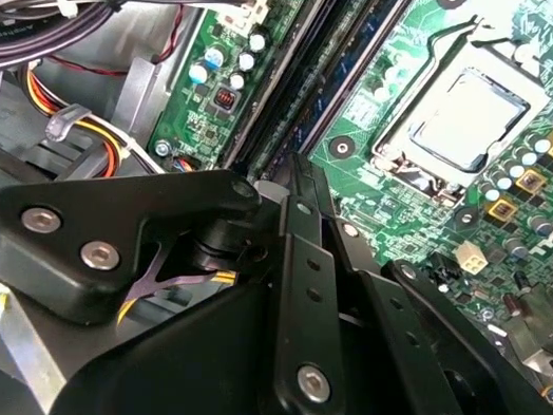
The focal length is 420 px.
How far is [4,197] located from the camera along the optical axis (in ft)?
0.24

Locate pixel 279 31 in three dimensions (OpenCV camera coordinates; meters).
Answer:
(0.001, -0.070, 0.165)

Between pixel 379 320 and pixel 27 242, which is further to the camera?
pixel 379 320

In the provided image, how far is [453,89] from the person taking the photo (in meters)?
0.17

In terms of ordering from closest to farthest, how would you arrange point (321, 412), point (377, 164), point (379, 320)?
1. point (321, 412)
2. point (379, 320)
3. point (377, 164)

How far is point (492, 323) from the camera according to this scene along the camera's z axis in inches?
9.89

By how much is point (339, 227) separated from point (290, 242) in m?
0.04

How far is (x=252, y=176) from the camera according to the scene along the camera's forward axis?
0.658 ft

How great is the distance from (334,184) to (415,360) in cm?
13.2

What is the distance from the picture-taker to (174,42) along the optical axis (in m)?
0.18

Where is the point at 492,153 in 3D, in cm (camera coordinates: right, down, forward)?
(9.7, -2.4, 18.8)

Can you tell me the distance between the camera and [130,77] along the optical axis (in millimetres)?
188

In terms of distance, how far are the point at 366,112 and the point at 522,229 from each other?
105 mm

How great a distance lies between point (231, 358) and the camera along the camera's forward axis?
0.230 ft

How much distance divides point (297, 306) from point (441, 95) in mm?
134

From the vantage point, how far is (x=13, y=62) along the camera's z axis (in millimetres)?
125

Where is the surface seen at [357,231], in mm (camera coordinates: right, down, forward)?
(26, 8, 136)

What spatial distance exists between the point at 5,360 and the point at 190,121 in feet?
0.43

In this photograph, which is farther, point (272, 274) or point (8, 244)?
point (272, 274)

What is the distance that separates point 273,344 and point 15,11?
11.9 centimetres

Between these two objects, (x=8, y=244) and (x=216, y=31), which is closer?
(x=8, y=244)

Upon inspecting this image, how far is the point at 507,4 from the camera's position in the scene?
0.526ft

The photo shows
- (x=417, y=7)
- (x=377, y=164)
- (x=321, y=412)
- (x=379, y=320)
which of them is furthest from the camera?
(x=377, y=164)
